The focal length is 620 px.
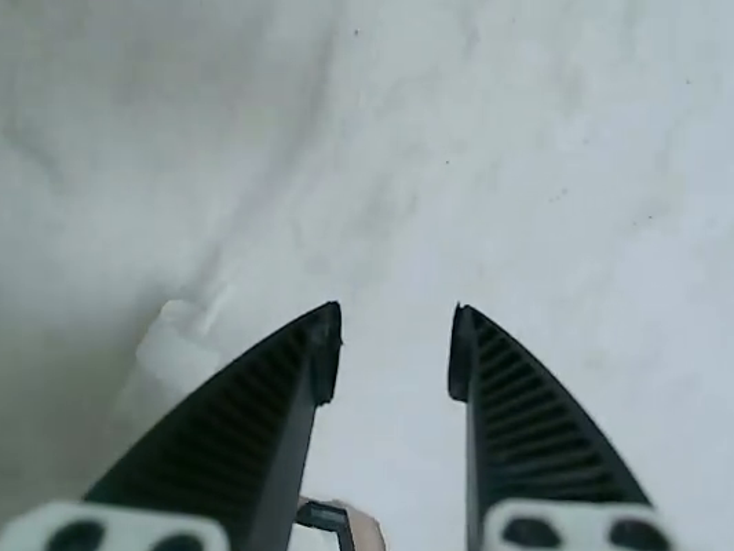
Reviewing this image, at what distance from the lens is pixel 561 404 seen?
4.07 inches

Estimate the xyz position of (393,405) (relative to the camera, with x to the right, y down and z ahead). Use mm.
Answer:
(9, 46, 220)

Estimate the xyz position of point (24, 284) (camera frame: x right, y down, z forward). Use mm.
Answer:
(-109, 3, 202)

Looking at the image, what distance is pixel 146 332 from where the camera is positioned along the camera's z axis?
0.680ft

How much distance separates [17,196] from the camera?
19.6 cm

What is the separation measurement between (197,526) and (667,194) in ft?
0.628

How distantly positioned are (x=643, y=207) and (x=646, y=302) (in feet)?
0.111

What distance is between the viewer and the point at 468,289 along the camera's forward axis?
213 mm

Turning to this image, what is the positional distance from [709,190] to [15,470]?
0.837 feet

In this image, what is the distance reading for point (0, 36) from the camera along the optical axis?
18.6 centimetres

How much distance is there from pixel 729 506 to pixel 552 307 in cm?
10.8

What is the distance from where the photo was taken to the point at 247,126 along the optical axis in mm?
198

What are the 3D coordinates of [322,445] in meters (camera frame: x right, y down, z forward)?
(-0.015, 0.060, 0.220)

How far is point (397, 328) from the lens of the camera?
214mm

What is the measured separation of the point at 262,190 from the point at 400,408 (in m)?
0.089

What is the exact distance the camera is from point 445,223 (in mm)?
208

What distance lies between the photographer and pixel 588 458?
92 mm
